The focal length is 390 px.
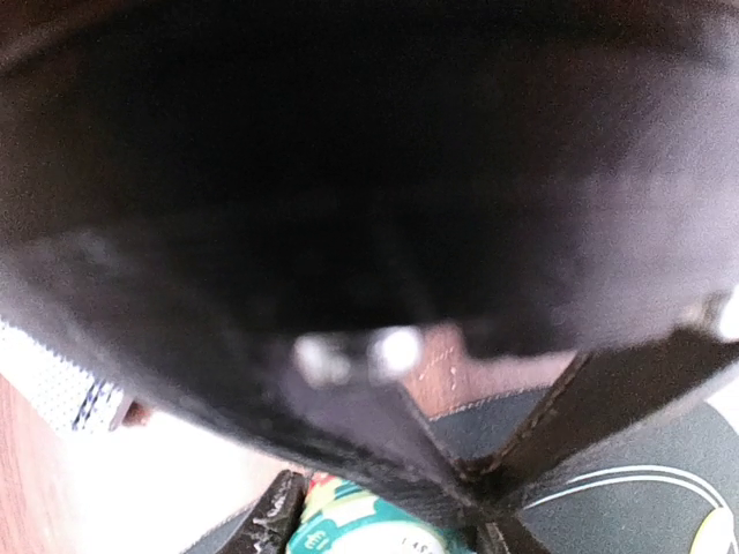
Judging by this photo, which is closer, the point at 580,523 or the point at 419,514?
the point at 419,514

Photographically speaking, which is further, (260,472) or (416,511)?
(260,472)

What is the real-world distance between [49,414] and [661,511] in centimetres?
28.1

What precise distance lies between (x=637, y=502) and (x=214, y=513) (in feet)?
0.65

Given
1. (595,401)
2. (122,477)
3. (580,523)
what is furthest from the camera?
(580,523)

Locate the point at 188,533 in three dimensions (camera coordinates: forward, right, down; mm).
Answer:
(113, -69, 97)

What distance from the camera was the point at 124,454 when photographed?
116 mm

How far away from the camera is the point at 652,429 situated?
6.15 inches

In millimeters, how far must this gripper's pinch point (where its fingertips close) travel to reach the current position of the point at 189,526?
83

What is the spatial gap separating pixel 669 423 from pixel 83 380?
263 millimetres

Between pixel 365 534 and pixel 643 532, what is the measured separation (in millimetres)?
186

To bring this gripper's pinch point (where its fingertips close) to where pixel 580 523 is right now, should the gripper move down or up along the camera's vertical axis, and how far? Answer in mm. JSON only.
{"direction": "down", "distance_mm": 60}

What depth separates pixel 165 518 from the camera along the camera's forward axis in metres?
0.11

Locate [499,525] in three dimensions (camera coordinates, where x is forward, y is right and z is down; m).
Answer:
(0.062, 0.024, 0.049)

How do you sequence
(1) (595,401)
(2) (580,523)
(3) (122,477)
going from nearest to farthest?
(1) (595,401) < (3) (122,477) < (2) (580,523)

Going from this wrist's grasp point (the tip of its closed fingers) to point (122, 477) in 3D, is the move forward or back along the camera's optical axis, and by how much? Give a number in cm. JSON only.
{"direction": "forward", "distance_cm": 2.1}

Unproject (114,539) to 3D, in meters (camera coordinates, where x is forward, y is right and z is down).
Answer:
(0.105, -0.101, 0.104)

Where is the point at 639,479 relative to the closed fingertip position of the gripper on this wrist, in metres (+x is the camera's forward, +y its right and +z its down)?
(0.056, 0.132, 0.049)

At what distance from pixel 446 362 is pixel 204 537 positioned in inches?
4.57

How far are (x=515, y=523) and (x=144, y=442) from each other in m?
0.13

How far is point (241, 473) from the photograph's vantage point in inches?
4.87

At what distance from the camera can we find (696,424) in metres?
0.16

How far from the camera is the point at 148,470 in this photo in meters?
0.12

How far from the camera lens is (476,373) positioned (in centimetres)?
15.0

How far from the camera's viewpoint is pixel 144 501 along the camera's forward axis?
113 millimetres

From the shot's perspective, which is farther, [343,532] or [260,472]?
[260,472]

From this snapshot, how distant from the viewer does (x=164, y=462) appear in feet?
0.39
